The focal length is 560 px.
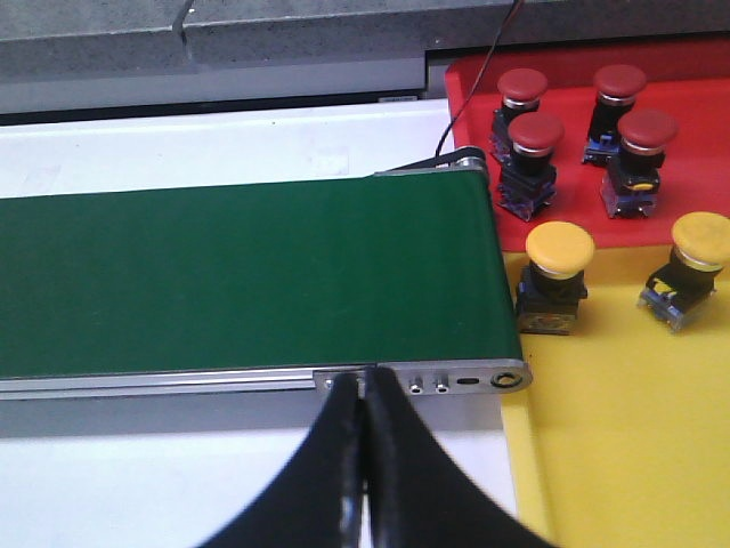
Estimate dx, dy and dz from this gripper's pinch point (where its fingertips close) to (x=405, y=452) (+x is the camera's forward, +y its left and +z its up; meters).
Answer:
(-0.036, -0.003, 0.005)

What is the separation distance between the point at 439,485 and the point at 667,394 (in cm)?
31.9

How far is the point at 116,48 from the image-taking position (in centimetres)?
51.7

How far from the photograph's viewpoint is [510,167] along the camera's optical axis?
0.42m

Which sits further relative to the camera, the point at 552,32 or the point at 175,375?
the point at 552,32

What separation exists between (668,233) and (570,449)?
164mm

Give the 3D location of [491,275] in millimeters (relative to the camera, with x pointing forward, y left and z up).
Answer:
(325, -75, -9)

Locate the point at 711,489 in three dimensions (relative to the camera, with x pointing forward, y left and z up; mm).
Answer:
(300, -186, -121)

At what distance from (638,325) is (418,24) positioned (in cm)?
30.9

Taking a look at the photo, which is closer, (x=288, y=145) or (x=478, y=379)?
(x=478, y=379)

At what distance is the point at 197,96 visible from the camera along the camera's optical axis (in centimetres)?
57.7

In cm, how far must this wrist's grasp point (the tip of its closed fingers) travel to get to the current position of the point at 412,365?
17.7

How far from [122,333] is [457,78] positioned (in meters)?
0.37

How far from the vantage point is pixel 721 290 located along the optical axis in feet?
1.25

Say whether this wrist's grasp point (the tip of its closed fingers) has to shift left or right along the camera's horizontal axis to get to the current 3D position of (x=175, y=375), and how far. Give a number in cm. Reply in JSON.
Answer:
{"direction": "left", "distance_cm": 10.3}

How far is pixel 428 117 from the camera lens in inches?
21.50

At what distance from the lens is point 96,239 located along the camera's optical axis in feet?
1.23

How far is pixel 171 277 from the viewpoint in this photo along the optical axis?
1.134 feet

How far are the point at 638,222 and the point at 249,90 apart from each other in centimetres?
38.2

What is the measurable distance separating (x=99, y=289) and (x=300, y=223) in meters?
0.13

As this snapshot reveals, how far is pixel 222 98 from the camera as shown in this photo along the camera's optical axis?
580mm

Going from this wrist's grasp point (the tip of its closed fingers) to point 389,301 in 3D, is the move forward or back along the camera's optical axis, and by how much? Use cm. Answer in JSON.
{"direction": "forward", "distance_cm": 20.3}

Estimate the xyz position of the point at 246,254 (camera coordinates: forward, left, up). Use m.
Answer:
(0.354, 0.072, 0.004)

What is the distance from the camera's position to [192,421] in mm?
360

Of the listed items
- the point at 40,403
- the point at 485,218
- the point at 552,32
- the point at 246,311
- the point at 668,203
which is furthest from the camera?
the point at 552,32

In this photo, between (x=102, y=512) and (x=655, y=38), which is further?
(x=655, y=38)

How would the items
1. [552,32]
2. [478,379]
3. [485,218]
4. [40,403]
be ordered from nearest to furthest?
[478,379], [485,218], [40,403], [552,32]
